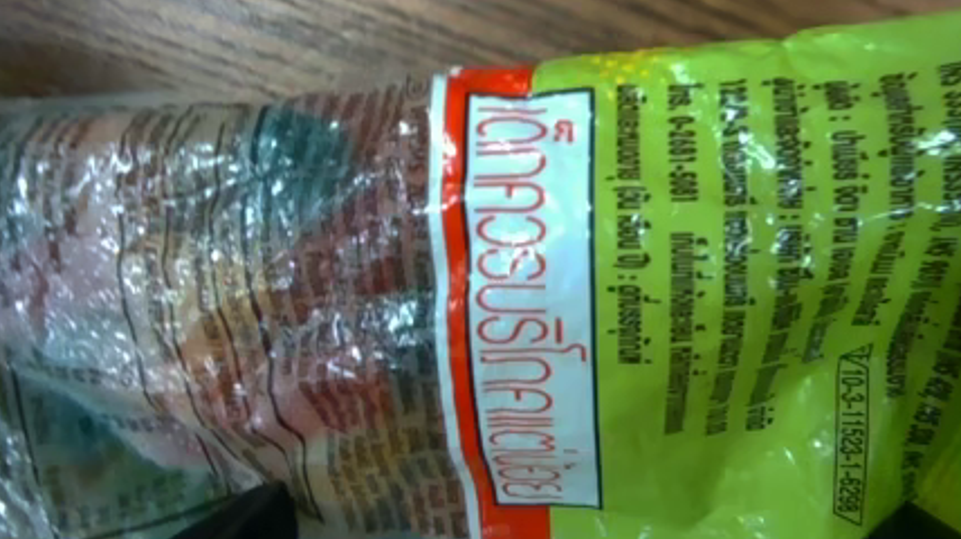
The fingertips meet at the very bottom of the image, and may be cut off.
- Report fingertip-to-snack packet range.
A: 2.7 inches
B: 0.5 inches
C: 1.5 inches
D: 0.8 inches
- C
